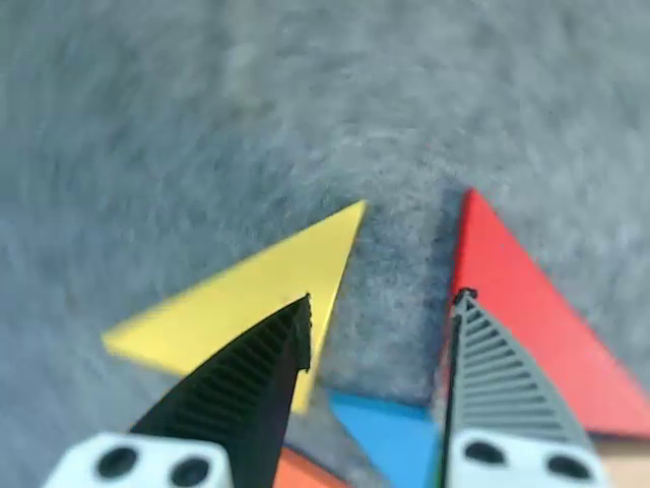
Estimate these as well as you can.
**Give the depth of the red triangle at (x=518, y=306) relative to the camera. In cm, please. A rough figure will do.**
13cm.

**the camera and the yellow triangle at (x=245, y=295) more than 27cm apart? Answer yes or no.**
No.

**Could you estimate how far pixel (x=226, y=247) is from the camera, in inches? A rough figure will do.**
6in, roughly.

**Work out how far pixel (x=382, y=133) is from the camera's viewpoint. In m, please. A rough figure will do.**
0.14m from the camera.

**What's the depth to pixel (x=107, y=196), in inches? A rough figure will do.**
Approximately 6in.

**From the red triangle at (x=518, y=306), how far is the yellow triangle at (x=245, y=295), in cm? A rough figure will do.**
The distance is about 8cm.

